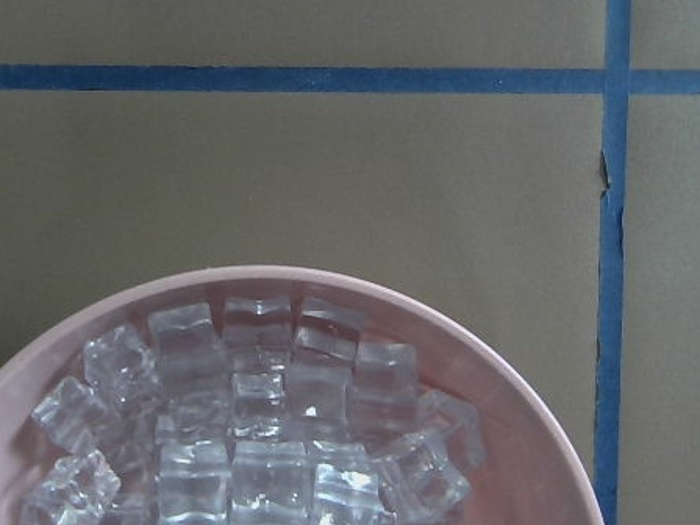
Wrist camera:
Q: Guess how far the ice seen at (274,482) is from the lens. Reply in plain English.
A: The photo places the ice seen at (274,482) at a depth of 9.5 inches.
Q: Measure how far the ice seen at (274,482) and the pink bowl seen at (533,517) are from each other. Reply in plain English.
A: From the ice seen at (274,482) to the pink bowl seen at (533,517) it is 3.4 inches.
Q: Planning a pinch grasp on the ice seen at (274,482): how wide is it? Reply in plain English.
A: The ice seen at (274,482) has a width of 1.0 inches.
